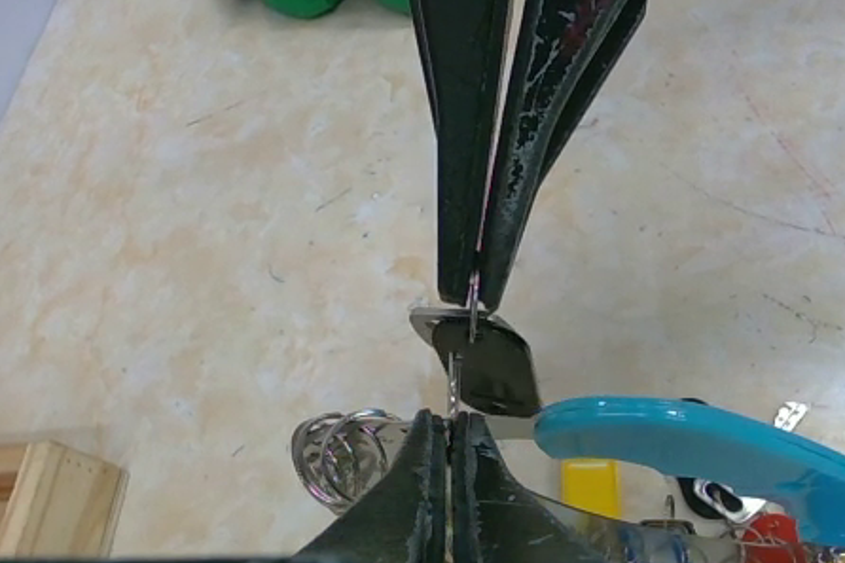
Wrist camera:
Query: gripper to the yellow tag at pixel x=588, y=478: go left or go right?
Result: Hmm, right.
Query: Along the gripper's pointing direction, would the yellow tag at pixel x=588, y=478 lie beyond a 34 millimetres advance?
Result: Yes.
